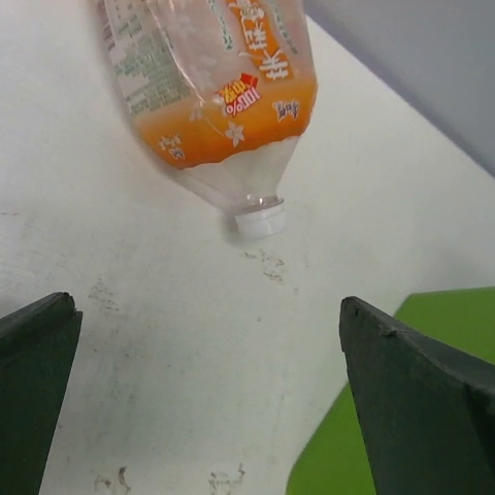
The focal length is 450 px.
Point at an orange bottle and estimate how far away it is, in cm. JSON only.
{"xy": [209, 56], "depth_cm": 21.4}
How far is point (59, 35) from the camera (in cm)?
23.6
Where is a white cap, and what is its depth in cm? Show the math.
Pixel: (264, 222)
Edges: (237, 229), (285, 215)
Apparent span = sqrt((285 - 237)^2 + (229 - 215)^2) = 50 px
Real span ≈ 3.2 cm
Depth = focal length * real span / apparent span = 450 * 3.2 / 50 = 28.8 cm
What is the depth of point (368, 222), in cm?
36.8
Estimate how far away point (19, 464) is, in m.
0.108
